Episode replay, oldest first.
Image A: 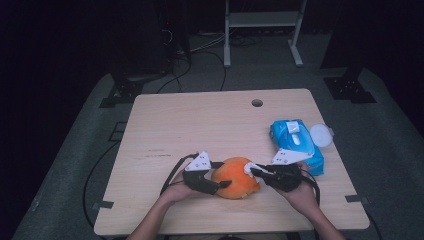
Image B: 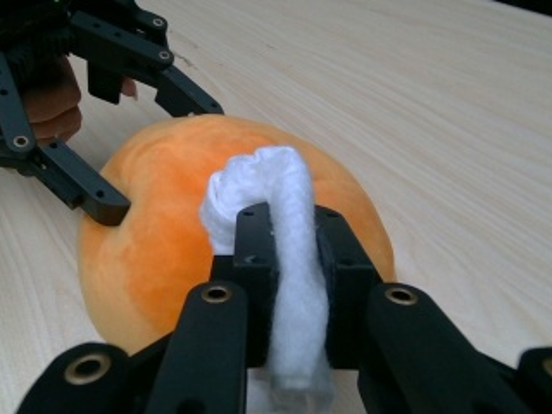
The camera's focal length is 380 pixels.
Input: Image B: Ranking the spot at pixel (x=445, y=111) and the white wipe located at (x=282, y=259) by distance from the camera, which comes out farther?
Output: Seen from the camera, of the spot at pixel (x=445, y=111) and the white wipe located at (x=282, y=259) the further one is the spot at pixel (x=445, y=111).
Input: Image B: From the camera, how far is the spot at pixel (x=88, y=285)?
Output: Looking through the camera, the spot at pixel (x=88, y=285) is about 13.4 cm away.
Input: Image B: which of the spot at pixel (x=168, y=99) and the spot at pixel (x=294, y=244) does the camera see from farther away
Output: Of the spot at pixel (x=168, y=99) and the spot at pixel (x=294, y=244), the more distant from the viewpoint is the spot at pixel (x=168, y=99).
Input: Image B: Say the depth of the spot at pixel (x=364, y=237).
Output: The range from the camera to the spot at pixel (x=364, y=237) is 12.5 cm.
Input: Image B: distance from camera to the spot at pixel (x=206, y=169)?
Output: The estimated depth of the spot at pixel (x=206, y=169) from the camera is 12.0 cm.
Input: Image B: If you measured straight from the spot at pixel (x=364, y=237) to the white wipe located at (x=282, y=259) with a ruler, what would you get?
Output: The distance from the spot at pixel (x=364, y=237) to the white wipe located at (x=282, y=259) is 5.0 cm.
